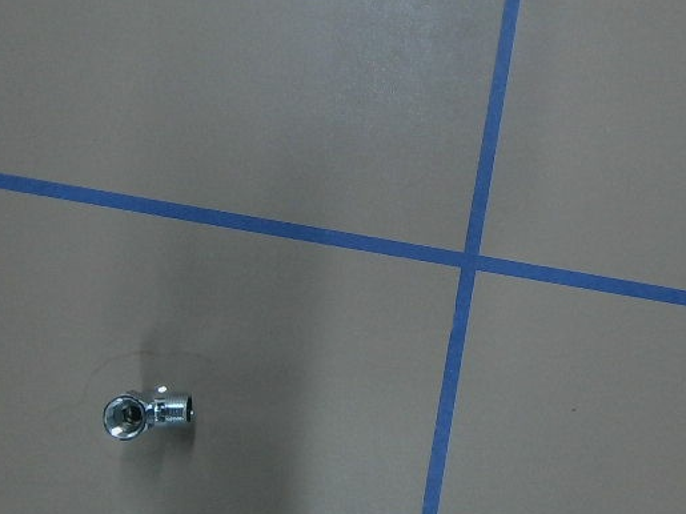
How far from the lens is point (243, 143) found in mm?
414

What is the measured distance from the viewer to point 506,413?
1.302 ft

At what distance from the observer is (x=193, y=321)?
40.3cm

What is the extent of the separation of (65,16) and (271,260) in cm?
21.5

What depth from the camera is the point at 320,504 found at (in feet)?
1.288

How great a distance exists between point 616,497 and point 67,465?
1.156 ft

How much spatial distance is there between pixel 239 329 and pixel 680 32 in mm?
362

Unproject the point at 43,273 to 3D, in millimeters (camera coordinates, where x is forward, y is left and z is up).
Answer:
(407, 194, -11)

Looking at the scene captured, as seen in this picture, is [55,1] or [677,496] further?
[55,1]

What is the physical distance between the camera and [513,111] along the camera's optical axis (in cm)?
41.4

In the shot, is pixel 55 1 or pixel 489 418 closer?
pixel 489 418

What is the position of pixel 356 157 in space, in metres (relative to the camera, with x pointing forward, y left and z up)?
(0.412, -0.009, 0.066)

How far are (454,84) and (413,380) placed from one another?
0.200 m

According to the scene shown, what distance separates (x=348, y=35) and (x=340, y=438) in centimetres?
26.8

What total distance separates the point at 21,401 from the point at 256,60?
26.9cm

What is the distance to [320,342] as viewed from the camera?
1.318ft

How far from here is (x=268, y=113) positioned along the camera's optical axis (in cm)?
41.5

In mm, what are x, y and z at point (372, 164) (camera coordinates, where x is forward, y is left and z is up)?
(412, -20, 62)

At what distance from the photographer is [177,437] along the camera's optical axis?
15.64 inches

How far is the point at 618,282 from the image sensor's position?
404 millimetres
